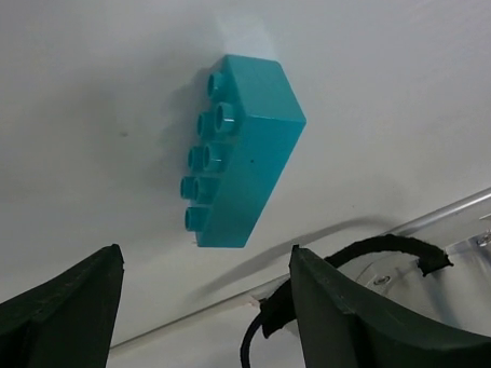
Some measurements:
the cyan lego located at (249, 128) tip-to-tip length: 6.8 centimeters.
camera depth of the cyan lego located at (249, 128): 11.9 centimeters.
